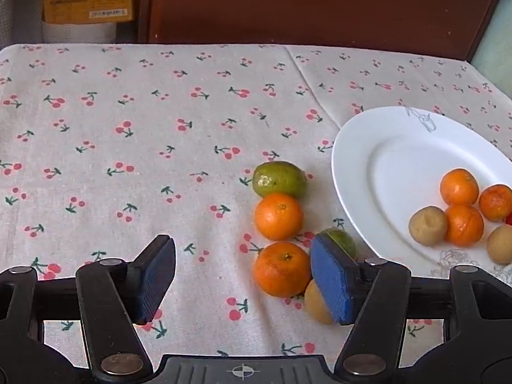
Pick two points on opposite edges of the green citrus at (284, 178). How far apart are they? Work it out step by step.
Real size ≈ 3.5 cm
Edges: (252, 178), (306, 179)
Apparent size = √((306 - 252)² + (179 - 178)²) = 54 px
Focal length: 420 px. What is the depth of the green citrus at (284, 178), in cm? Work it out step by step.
Depth = focal length · real size / apparent size = 420 · 3.5 / 54 = 27.2 cm
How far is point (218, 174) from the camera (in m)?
0.281
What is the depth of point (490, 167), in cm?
33.4
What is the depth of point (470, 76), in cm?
48.9
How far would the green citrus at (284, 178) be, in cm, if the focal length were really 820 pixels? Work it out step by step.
Depth = focal length · real size / apparent size = 820 · 3.5 / 54 = 53.1 cm
